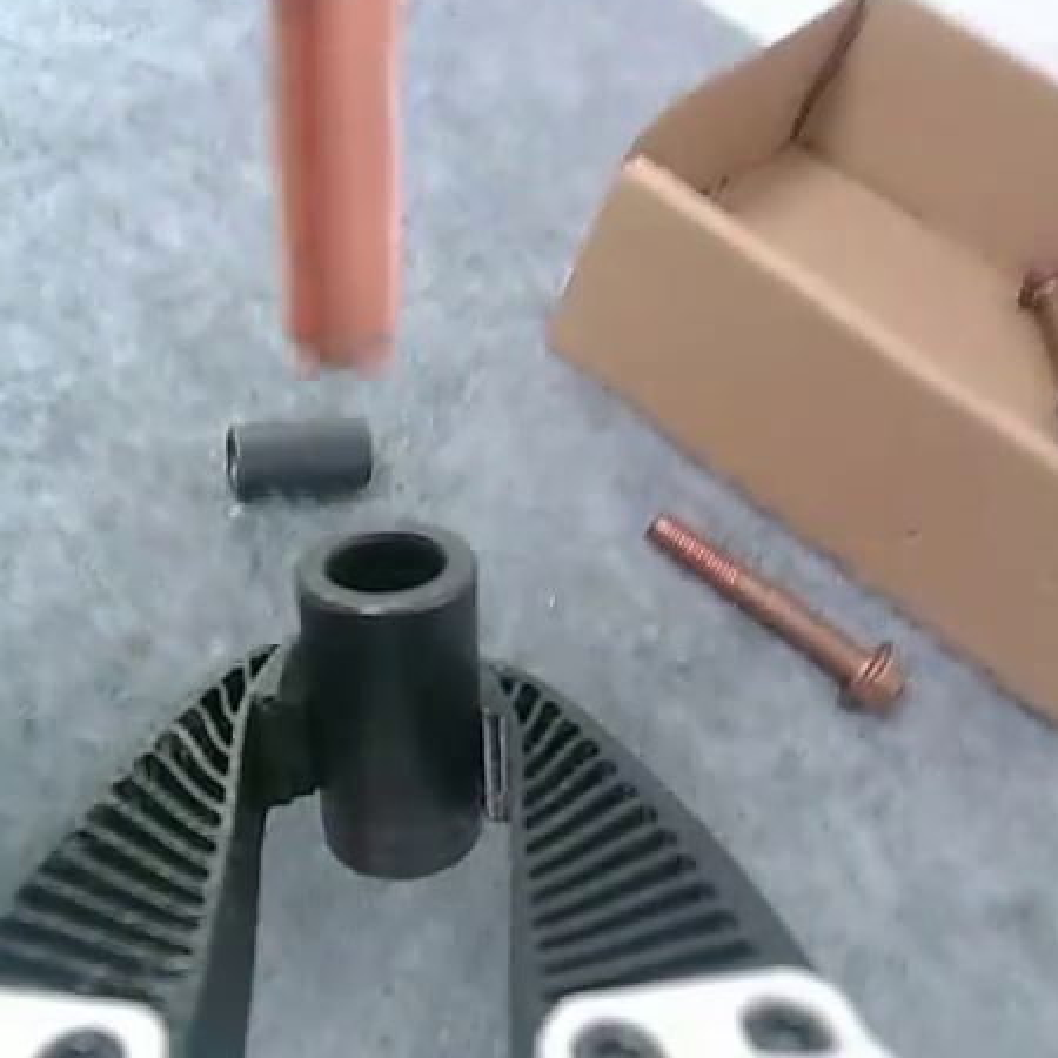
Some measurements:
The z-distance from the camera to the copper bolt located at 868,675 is ten inches.
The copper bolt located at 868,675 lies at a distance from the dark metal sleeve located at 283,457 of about six inches.
